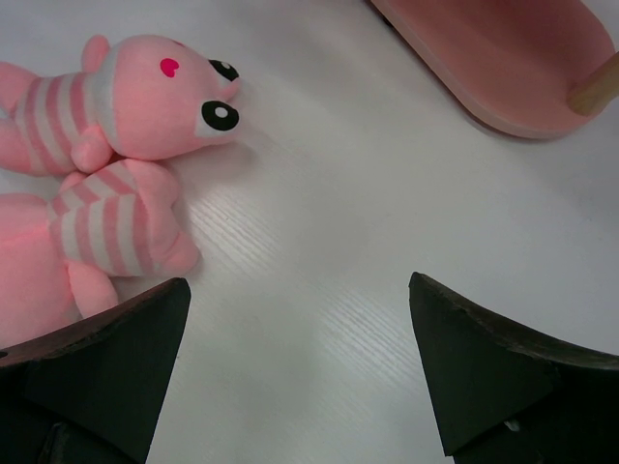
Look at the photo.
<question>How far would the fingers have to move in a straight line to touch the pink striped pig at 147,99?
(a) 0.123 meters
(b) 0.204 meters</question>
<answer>(b) 0.204 meters</answer>
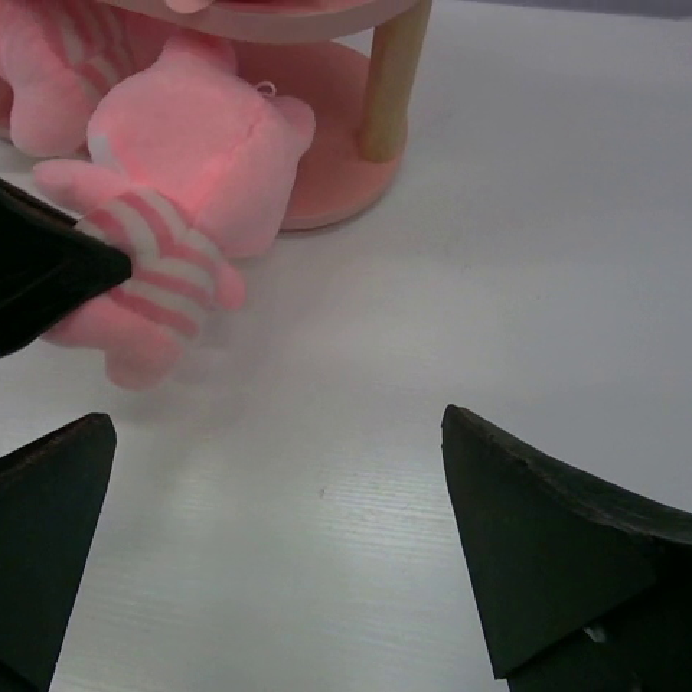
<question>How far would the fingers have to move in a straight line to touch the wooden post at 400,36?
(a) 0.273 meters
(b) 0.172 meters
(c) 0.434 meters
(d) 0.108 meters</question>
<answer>(a) 0.273 meters</answer>
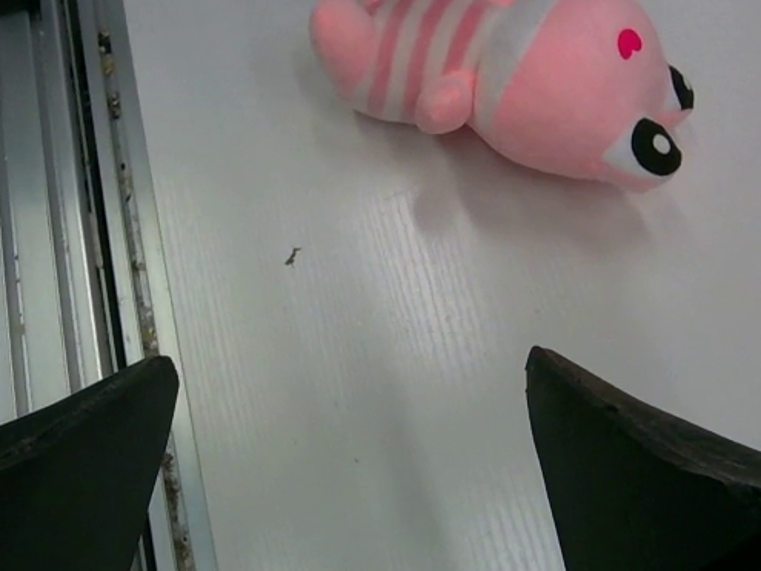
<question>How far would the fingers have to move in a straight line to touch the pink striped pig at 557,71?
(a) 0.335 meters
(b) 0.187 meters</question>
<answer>(b) 0.187 meters</answer>
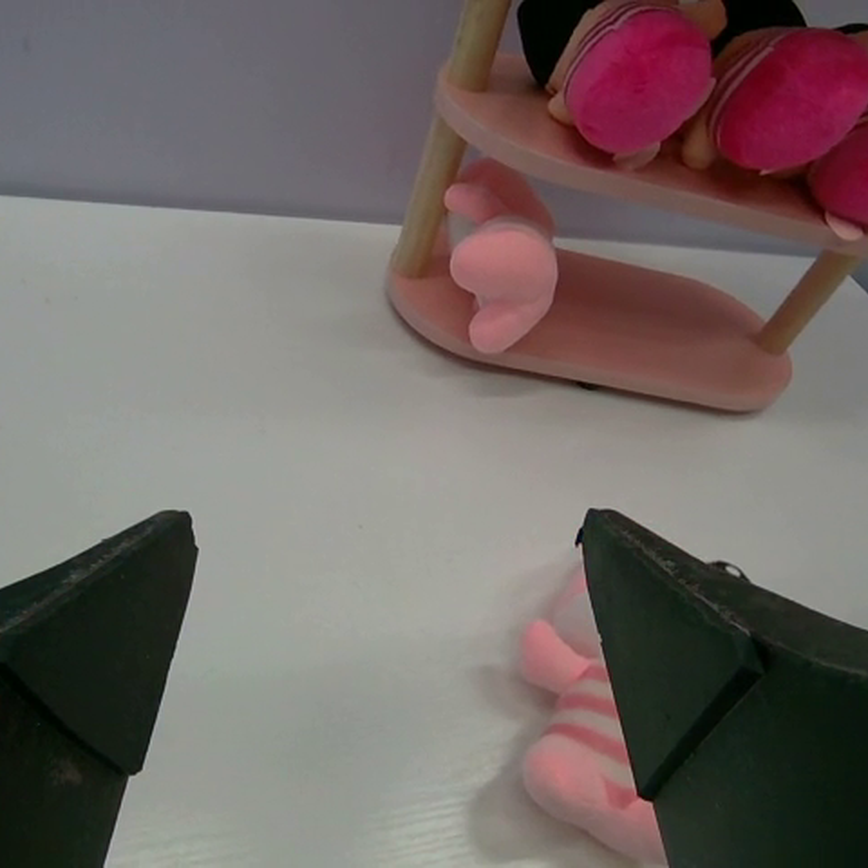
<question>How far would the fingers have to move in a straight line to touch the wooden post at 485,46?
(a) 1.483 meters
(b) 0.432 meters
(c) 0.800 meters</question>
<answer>(b) 0.432 meters</answer>
